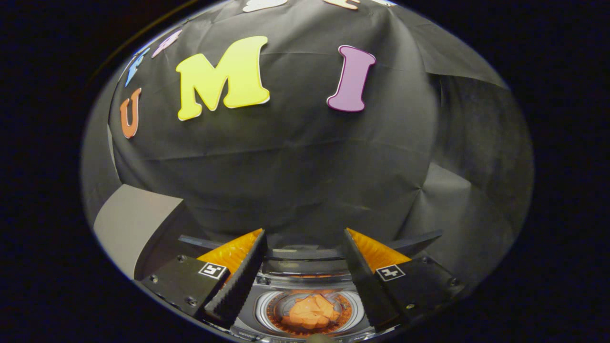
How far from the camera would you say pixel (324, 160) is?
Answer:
It's roughly 58.2 centimeters from the lens.
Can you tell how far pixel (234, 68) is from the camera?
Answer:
The depth is 31.8 centimeters.
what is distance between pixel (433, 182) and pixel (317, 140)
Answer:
Looks like 47.7 centimeters.
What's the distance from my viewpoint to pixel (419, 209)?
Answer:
Approximately 48.5 centimeters.
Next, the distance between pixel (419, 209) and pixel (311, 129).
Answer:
Close to 55.2 centimeters.
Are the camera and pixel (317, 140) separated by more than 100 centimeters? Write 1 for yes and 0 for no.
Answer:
0
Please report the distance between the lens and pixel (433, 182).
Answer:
The depth is 43.0 centimeters.
